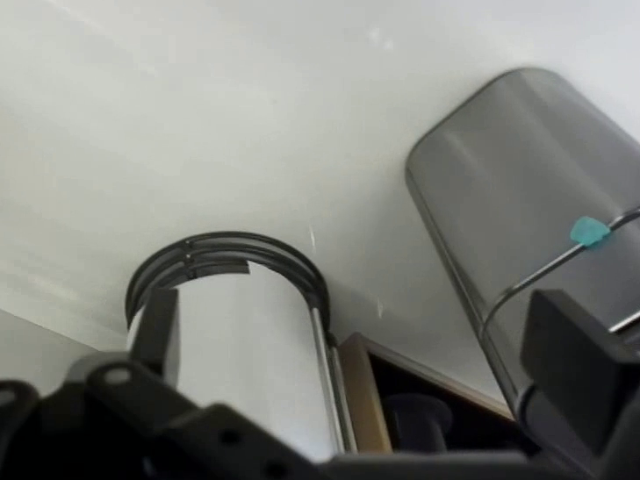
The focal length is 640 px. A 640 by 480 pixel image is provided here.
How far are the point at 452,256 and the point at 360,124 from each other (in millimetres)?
123

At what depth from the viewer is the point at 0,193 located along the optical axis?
438 mm

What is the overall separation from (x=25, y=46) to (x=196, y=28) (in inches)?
4.26

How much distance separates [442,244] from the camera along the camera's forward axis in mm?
395

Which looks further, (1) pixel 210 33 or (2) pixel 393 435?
(2) pixel 393 435

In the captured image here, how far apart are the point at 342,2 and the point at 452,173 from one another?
0.12 meters

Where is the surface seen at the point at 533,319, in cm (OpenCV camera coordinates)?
(5.1, 1.9, 16.5)

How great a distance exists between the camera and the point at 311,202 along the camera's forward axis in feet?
1.58

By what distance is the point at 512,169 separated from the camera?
1.207 ft

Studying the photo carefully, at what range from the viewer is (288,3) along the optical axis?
0.39 meters

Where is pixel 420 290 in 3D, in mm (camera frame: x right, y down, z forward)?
(80, 41, 542)

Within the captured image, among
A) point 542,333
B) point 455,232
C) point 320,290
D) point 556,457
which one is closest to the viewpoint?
point 542,333

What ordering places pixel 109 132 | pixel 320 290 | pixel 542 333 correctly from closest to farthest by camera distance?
pixel 542 333, pixel 109 132, pixel 320 290

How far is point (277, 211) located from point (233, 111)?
87 mm

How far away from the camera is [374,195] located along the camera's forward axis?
485 millimetres

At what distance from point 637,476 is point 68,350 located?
493 millimetres

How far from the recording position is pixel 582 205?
320mm

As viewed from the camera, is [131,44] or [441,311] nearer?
[131,44]

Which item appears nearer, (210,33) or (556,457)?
(556,457)

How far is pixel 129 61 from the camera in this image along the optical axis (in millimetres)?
399

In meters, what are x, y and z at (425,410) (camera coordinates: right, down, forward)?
(0.084, 0.138, 0.540)

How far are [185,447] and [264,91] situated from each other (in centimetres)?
36.2

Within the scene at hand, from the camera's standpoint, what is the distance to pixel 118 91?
40.9 cm
